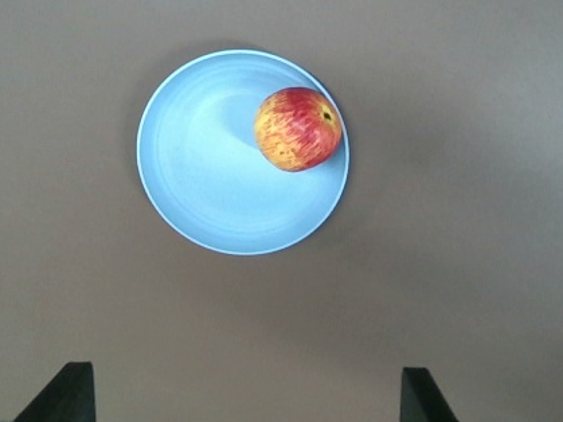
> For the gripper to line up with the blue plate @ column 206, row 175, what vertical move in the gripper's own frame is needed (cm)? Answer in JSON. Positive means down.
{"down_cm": -5.6}
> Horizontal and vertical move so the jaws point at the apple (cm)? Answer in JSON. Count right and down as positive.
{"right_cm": 2.2, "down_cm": -10.1}
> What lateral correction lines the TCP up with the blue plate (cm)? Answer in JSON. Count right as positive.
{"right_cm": -6.4}
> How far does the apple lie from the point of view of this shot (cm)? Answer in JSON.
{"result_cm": 42.6}
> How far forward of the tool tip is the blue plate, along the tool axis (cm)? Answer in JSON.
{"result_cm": 35.7}
